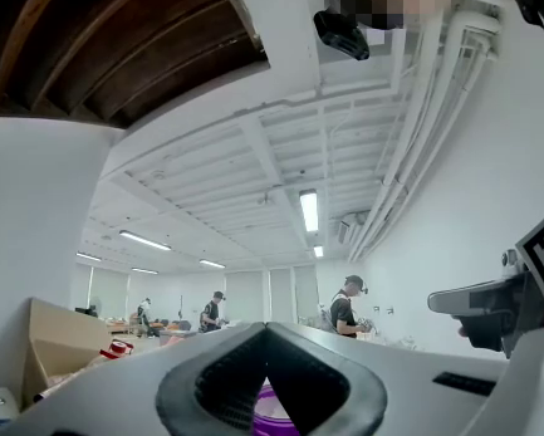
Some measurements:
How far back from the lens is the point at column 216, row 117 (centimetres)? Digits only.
120.1
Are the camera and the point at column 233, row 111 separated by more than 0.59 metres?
Yes.
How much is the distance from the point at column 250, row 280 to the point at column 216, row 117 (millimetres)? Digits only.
4055
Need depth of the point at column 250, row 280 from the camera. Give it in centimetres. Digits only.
455.9
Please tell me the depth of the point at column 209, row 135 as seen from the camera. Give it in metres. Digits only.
1.603
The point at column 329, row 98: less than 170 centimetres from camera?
Yes.
